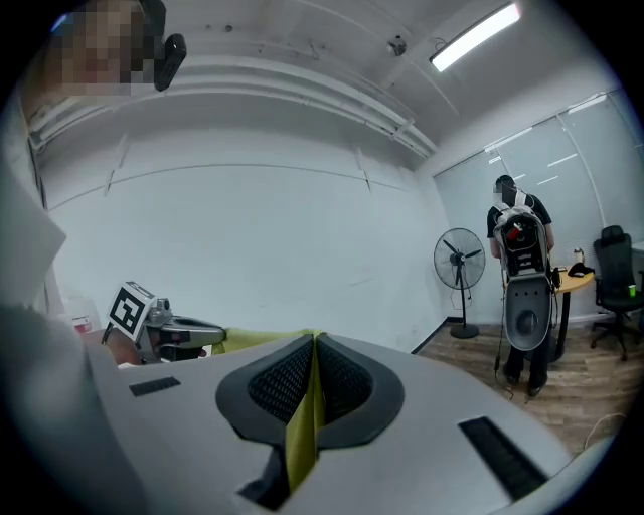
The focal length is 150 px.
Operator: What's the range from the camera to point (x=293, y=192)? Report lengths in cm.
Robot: 113.5 centimetres from the camera.
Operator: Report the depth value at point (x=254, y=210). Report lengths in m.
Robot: Around 0.978 metres.
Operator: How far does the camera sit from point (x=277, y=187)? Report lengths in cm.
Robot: It's 108.1 centimetres away.
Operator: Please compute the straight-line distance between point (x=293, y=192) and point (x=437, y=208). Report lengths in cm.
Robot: It's about 213.8 centimetres.
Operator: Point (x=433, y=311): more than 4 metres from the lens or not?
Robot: No
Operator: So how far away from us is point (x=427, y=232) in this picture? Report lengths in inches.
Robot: I'd estimate 76.8 inches.
